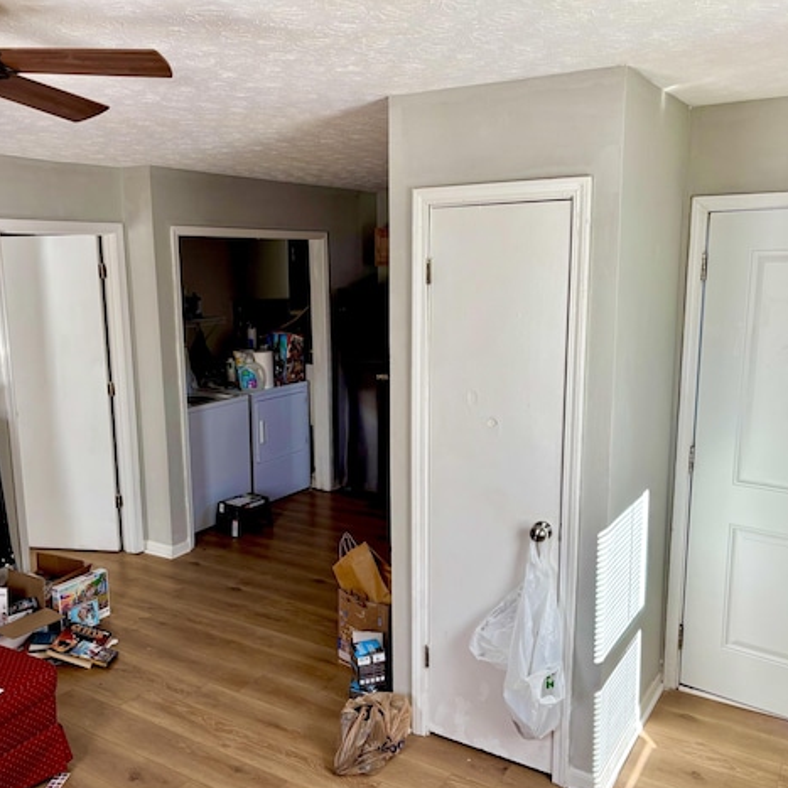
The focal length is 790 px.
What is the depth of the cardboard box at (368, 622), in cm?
328.3
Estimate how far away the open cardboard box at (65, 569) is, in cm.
403.7
